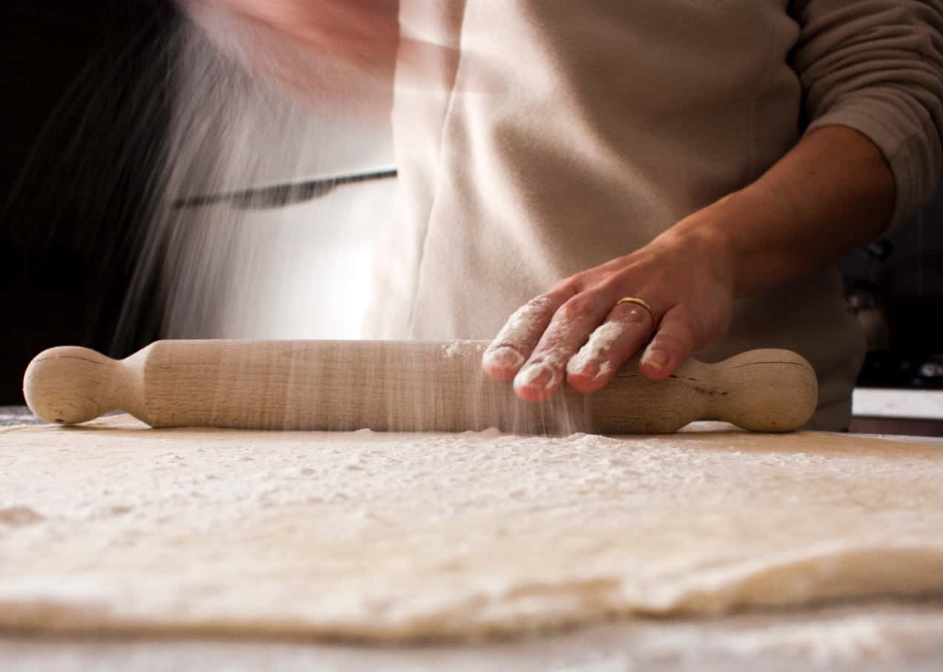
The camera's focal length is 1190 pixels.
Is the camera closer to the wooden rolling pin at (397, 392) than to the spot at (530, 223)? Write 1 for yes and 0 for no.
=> 1
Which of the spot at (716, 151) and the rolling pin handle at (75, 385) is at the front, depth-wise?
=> Of the spot at (716, 151) and the rolling pin handle at (75, 385), the one in front from the camera's view is the rolling pin handle at (75, 385).
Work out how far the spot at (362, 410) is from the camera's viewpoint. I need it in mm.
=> From the viewpoint of this photo, the spot at (362, 410) is 636 millimeters away.
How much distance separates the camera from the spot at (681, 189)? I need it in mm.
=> The camera is separated from the spot at (681, 189) by 806 millimeters.
